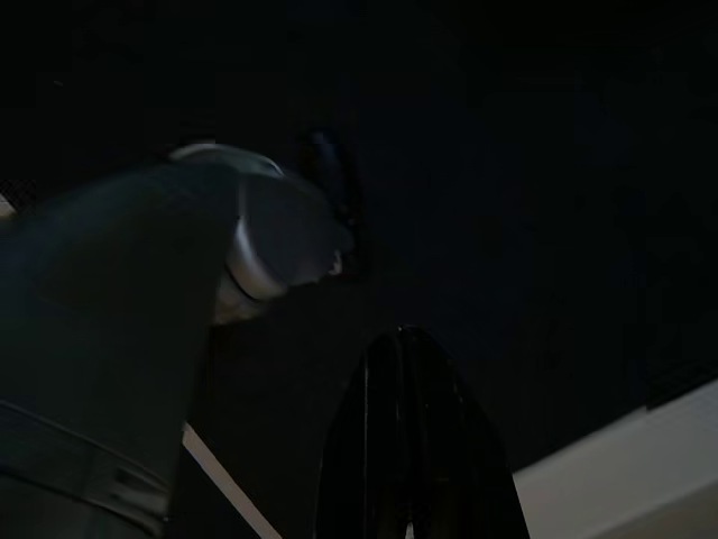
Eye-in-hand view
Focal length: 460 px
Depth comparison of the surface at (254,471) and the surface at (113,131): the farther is the surface at (254,471).
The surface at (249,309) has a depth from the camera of 9.8 in.
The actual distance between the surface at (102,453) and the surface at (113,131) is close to 21.7 in.
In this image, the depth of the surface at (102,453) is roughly 3.5 in.
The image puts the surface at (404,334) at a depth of 3.7 in.
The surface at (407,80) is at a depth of 20.9 in.
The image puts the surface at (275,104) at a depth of 21.4 in.
